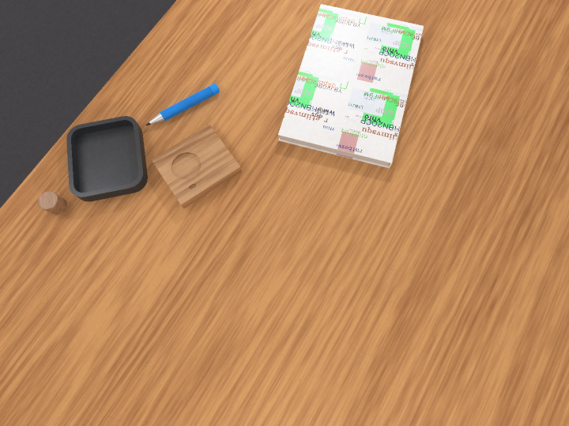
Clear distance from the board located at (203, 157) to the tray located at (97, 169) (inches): 0.5
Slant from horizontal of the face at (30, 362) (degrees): 0
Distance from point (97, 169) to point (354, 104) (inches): 14.7
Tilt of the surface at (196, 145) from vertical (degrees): 90
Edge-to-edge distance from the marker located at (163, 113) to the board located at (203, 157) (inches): 1.8
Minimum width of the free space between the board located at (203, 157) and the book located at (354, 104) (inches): 2.7
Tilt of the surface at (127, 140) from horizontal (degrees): 0
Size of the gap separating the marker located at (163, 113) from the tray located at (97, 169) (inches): 0.3
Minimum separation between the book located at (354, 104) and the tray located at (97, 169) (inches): 7.5
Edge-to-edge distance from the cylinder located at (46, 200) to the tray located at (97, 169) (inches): 0.6
